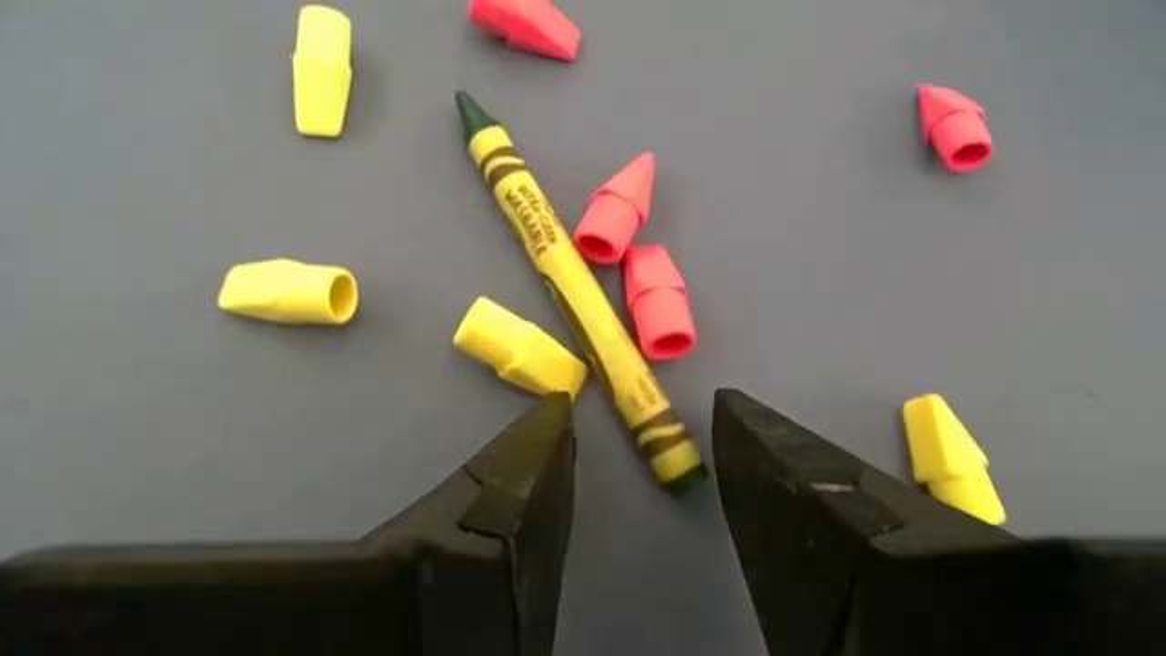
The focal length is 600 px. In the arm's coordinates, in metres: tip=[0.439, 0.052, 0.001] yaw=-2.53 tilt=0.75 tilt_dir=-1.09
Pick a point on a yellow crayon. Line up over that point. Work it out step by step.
Yellow crayon: pixel (574, 303)
Spot straight below the gripper: (641, 430)
Gap right in the picture ≈ -0.013 m
Gap up in the picture ≈ 0.023 m
Picture right, in the arm's axes = (cos(yaw), sin(yaw)) = (cos(-2.53), sin(-2.53)) = (-0.819, -0.574)
Picture up, in the arm's axes = (-sin(yaw), cos(yaw)) = (0.574, -0.819)
Move = gap right · picture right + gap up · picture up = -0.013 · (-0.819, -0.574) + 0.023 · (0.574, -0.819) = (0.024, -0.011) m
Target = tip + move = (0.439, 0.052) + (0.024, -0.011) = (0.463, 0.041) m
Length of the move = √(0.024² + (-0.011)²) = 0.026 m
Already lined up (within 0.02 m)? 0.026 ≥ 0.02, so no
